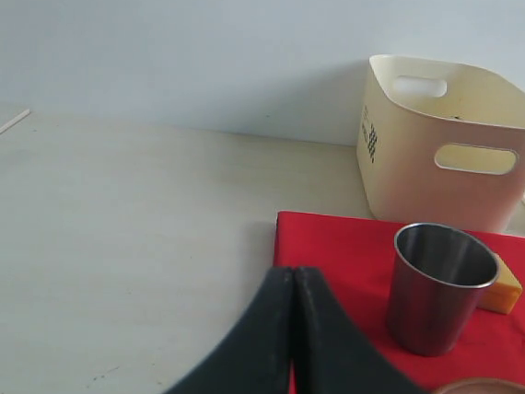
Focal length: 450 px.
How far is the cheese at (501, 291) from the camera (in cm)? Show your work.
Actual size ≈ 3.8 cm
Endpoints: (495, 311), (510, 269)
Apparent size = sqrt((510 - 495)^2 + (311 - 269)^2) = 45 px
Depth = focal length * actual size / apparent size = 450 * 3.8 / 45 = 38.0 cm
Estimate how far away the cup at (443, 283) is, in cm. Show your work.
Actual size ≈ 9.8 cm
Endpoints: (437, 355), (449, 226)
Apparent size = sqrt((449 - 437)^2 + (355 - 226)^2) = 130 px
Depth = focal length * actual size / apparent size = 450 * 9.8 / 130 = 33.9 cm
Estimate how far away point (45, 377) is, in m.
0.316
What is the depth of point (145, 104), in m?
0.679
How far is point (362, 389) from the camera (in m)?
0.066
